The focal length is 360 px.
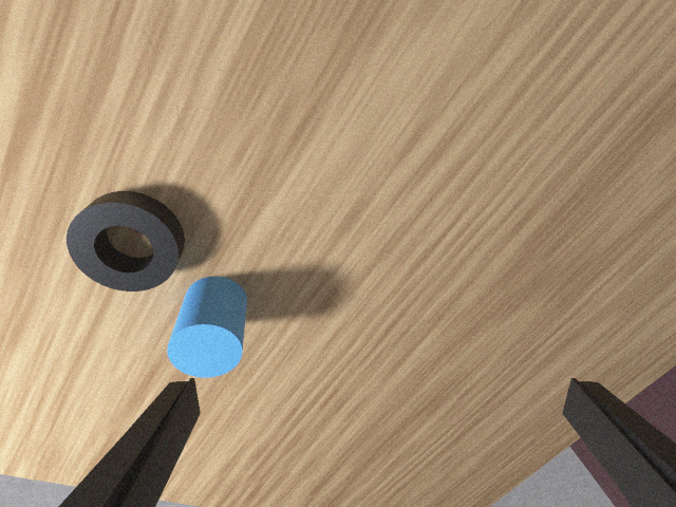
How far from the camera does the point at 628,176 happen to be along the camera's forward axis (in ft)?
0.886

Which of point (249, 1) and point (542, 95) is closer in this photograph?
point (249, 1)

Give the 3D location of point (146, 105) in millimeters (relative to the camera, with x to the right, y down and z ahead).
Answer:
(-105, -81, 198)

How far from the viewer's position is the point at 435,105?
22.2 cm

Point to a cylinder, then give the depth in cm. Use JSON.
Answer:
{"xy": [209, 329], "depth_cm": 21.3}

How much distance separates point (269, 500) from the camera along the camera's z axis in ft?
1.327

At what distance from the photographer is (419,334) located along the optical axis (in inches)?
12.42

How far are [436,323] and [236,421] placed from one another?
203 millimetres

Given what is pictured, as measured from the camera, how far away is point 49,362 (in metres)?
0.269

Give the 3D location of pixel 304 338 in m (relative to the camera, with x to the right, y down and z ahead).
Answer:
(-0.027, 0.070, 0.297)

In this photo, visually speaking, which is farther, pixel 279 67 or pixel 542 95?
pixel 542 95

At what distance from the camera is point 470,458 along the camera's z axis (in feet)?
1.406

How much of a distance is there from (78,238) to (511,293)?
0.316m

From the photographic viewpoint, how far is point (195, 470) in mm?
358

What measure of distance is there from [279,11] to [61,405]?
1.080 ft

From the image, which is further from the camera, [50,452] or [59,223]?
[50,452]

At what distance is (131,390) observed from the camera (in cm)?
29.5

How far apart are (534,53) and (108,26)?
0.234 meters
